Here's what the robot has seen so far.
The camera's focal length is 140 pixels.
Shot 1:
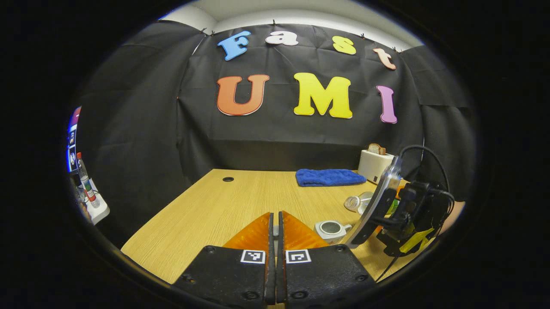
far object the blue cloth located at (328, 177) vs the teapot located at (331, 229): the blue cloth
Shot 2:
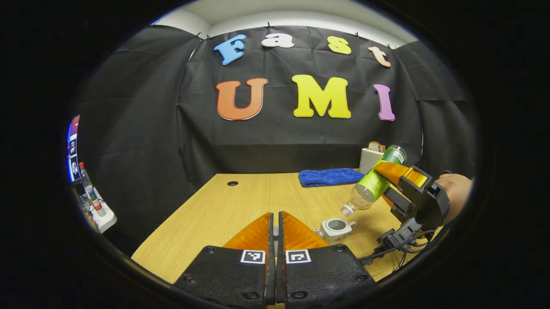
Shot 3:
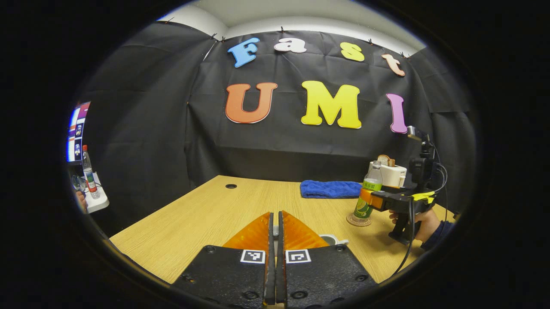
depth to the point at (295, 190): 0.596m
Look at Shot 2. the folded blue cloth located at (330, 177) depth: 0.597m
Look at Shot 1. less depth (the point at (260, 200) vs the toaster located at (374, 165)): the point at (260, 200)
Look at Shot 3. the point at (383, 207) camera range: 0.204m
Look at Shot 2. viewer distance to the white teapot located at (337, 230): 0.220m
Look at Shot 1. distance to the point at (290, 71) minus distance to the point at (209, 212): 0.302m
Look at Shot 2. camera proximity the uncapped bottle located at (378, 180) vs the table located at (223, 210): the uncapped bottle
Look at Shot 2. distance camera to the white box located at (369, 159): 0.583m
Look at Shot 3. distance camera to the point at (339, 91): 0.621m
